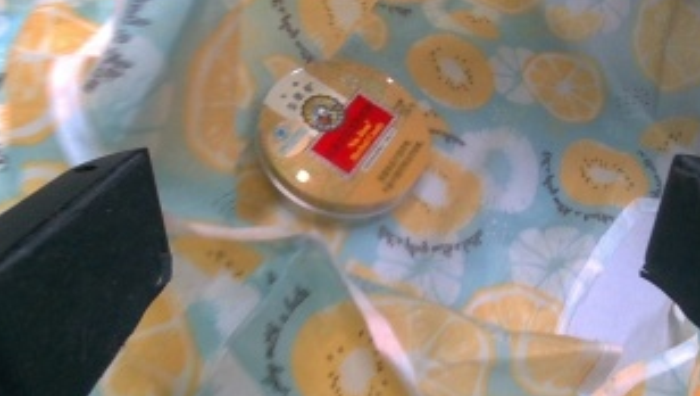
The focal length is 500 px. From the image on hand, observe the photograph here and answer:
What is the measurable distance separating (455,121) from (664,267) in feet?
0.55

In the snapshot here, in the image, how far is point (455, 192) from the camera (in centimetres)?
22.3

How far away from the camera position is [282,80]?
0.680 feet

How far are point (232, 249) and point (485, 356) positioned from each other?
0.09 metres

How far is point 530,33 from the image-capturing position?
0.923 feet

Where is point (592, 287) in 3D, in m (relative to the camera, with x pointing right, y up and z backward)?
(0.107, -0.040, -0.211)

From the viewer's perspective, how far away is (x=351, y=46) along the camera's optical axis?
0.829ft

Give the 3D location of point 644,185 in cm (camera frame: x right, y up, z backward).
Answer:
(14.9, 0.6, -24.2)

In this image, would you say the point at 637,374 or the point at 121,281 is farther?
the point at 637,374

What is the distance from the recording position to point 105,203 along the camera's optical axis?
0.07 m

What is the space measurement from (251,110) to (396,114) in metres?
0.06

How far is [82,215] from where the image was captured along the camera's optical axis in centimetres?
6.9

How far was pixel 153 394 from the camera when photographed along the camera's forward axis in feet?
0.44

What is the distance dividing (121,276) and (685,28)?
0.883ft

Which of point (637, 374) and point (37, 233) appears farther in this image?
point (637, 374)

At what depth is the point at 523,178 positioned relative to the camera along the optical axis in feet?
0.76

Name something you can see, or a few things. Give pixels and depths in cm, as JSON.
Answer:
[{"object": "round tin", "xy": [346, 139], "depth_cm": 19.9}]

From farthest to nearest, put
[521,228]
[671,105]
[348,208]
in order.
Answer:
1. [671,105]
2. [521,228]
3. [348,208]
